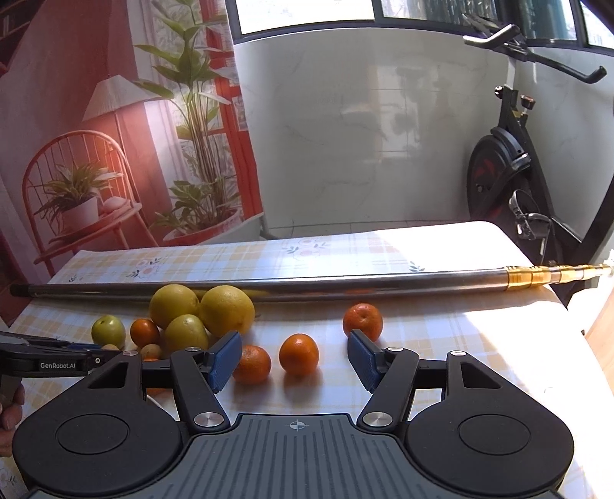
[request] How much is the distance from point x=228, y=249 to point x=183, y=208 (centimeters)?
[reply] 66
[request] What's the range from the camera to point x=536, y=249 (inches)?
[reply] 24
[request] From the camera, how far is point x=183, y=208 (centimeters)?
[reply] 102
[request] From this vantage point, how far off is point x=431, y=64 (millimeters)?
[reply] 943
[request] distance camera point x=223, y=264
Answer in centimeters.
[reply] 43
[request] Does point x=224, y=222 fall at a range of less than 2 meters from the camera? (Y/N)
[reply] Y
